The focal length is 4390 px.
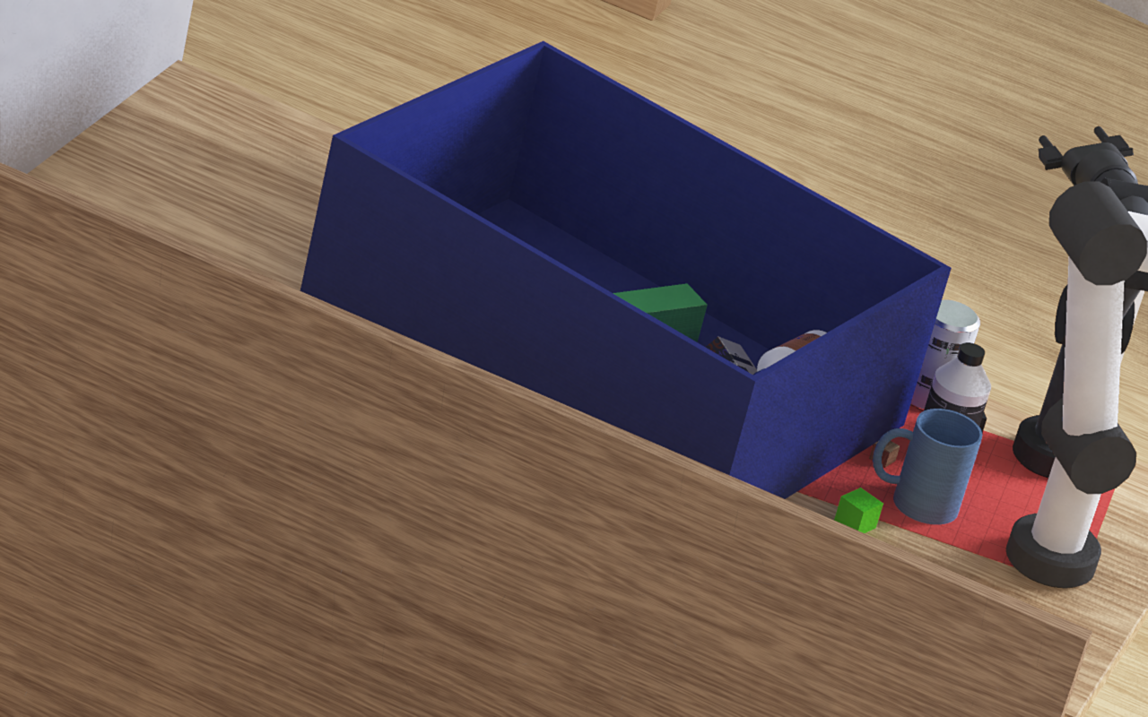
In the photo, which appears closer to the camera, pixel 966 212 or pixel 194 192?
pixel 194 192

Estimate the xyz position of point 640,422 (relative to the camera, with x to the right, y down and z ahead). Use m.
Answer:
(0.074, 0.071, 4.836)

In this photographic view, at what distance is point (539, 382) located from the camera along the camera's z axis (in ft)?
16.10

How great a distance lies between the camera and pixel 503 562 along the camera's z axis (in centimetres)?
469.7

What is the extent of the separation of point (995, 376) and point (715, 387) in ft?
7.05

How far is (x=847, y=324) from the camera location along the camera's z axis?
486.0cm

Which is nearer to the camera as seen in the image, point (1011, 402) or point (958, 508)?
point (958, 508)

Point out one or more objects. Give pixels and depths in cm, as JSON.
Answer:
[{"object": "mug", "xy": [933, 465], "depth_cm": 492.5}]

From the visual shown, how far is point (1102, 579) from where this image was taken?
4946mm

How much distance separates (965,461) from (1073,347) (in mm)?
232

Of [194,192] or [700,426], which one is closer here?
[700,426]

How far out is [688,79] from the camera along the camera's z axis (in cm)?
745.5

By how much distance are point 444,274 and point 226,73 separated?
226.7cm

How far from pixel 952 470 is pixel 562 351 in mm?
461

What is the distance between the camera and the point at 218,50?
7.20 m

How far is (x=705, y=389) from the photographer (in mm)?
4765

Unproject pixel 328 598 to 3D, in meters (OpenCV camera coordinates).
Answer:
(-0.269, 0.263, 4.816)

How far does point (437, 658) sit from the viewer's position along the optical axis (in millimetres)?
4789
